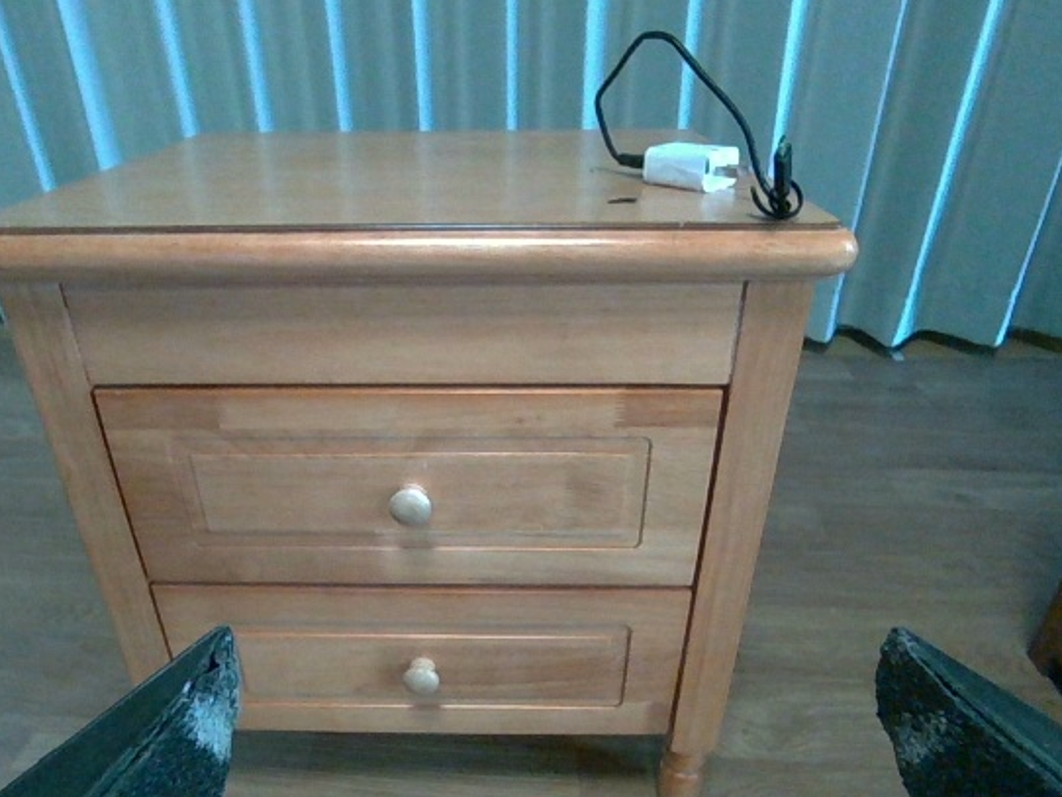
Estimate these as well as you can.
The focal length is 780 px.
| the shared drawer at pixel (649, 333) aperture needed | 5.6cm. |
| longest extent of the shared drawer at pixel (649, 333) | 37.2cm. |
